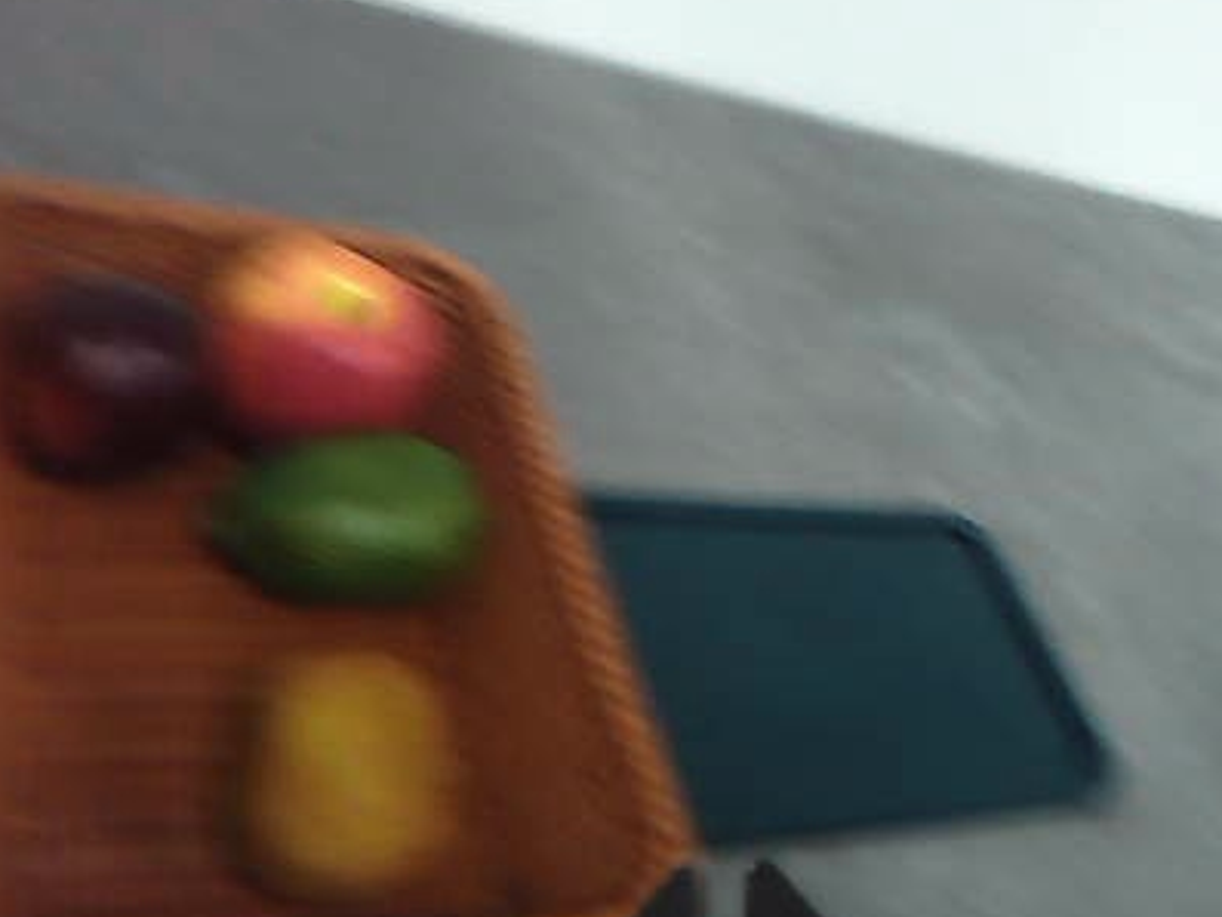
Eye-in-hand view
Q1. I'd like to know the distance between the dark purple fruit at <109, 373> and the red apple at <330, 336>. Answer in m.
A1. 0.066 m

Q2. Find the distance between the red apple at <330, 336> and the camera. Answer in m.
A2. Maybe 0.445 m.

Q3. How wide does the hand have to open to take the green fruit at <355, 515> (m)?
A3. I'd estimate 0.051 m.

